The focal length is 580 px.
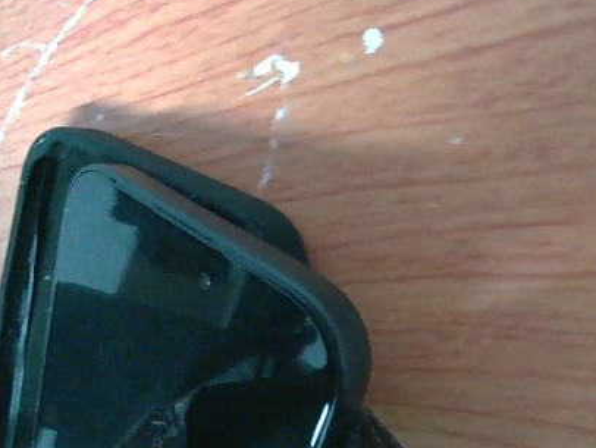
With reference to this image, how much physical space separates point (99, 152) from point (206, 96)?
0.089ft

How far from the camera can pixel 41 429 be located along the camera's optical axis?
0.136 m

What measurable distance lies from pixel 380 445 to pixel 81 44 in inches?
4.27

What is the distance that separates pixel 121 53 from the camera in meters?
0.125

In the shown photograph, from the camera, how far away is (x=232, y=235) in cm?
9.1

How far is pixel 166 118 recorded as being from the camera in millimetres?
120

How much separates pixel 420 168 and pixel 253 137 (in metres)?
0.033

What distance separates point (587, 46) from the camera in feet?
0.265

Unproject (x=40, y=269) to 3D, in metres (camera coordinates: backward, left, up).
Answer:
(-0.133, 0.062, -0.011)

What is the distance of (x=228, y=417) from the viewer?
0.092 meters

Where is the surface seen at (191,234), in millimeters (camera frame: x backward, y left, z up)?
(-93, 18, -2)

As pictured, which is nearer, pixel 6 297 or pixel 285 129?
pixel 285 129

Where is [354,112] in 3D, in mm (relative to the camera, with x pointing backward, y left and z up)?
(-99, -9, 19)

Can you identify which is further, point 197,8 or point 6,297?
point 6,297

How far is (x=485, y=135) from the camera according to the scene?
8.8 centimetres

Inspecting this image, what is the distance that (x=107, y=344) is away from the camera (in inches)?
4.40

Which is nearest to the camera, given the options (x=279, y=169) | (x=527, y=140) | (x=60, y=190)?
(x=527, y=140)

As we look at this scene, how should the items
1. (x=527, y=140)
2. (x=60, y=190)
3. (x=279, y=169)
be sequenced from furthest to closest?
(x=60, y=190), (x=279, y=169), (x=527, y=140)

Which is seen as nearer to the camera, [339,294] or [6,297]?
[339,294]

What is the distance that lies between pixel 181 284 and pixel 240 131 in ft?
0.106

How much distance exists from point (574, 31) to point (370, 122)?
0.104ft

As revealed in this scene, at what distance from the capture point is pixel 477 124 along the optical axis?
0.089 m

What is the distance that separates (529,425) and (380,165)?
4.6cm
